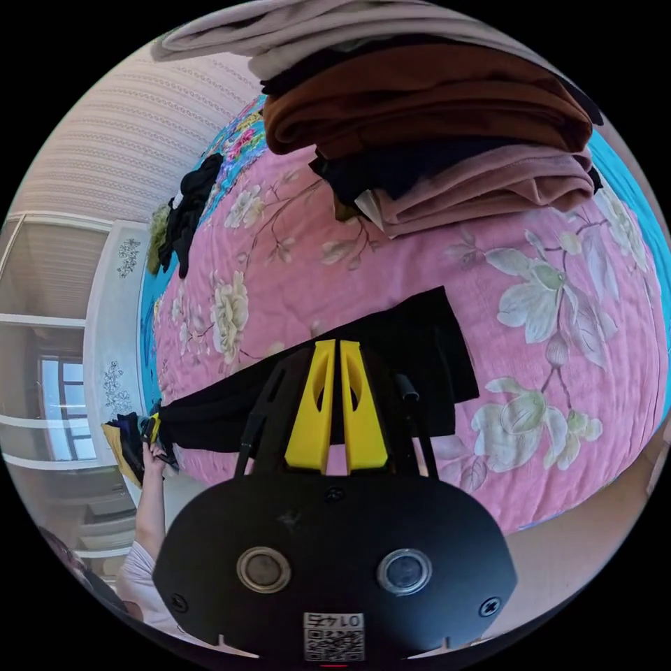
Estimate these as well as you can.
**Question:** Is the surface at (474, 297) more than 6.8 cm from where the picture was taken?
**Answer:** Yes.

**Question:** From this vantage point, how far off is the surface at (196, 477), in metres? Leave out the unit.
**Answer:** 0.544

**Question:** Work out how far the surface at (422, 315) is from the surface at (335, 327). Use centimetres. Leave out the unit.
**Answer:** 10.9

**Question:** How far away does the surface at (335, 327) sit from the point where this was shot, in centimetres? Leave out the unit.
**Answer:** 25.1

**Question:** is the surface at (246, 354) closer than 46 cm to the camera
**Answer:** Yes.

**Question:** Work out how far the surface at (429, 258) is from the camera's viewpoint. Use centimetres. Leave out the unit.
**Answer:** 19.3

